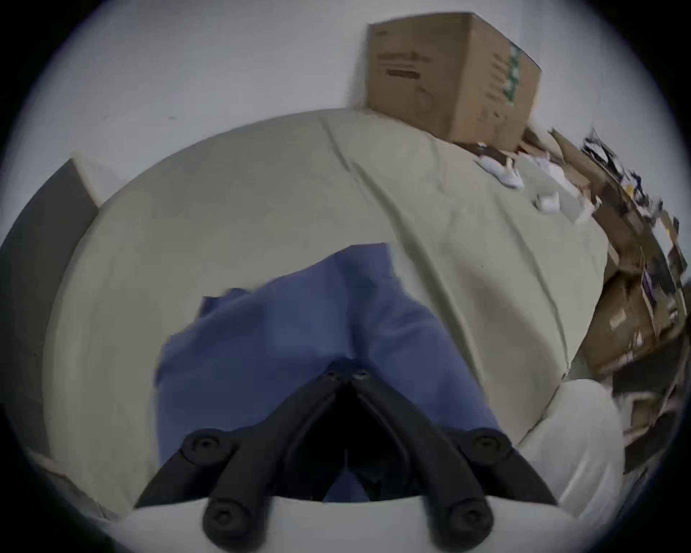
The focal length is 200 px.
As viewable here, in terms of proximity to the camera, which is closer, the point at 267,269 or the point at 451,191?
the point at 267,269

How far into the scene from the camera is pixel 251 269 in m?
0.17

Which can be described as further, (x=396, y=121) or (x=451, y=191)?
(x=396, y=121)

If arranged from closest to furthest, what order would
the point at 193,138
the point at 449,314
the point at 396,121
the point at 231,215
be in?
the point at 449,314, the point at 231,215, the point at 396,121, the point at 193,138

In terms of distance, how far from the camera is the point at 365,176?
25.1cm

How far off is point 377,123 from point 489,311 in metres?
0.51

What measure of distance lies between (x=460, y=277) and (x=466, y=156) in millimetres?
338

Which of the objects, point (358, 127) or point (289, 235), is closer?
point (289, 235)

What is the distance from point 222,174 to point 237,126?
466 mm

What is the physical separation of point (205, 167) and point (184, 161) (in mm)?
175

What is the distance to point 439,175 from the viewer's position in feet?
0.86

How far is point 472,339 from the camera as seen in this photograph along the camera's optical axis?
0.13 m

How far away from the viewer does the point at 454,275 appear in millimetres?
159

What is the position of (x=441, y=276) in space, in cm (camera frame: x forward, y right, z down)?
(15.7, 7.9, -0.1)

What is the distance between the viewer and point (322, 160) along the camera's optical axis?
0.28 meters

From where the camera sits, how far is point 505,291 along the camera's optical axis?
0.494 feet

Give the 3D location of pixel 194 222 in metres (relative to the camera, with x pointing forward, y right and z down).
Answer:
(0.215, -0.199, -0.073)

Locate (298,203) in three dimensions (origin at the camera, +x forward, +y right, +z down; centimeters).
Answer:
(21.9, -5.3, -8.4)

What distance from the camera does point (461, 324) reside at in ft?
0.44

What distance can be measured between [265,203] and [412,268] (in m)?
0.18

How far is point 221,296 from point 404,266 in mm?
157

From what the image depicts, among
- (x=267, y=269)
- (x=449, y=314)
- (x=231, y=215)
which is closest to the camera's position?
(x=449, y=314)

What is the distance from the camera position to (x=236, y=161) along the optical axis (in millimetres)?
312
